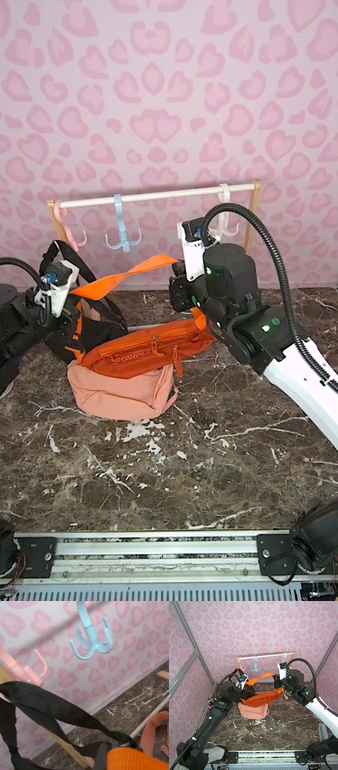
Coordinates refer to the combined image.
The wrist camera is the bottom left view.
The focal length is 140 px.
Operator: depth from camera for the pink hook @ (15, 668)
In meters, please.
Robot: About 0.184m
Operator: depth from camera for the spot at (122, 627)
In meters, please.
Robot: About 0.501m
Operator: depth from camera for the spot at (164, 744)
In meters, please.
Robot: About 0.404m
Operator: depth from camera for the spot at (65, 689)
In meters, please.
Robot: About 0.539m
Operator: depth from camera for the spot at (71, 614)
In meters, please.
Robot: About 0.426m
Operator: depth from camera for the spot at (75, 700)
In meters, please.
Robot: About 0.577m
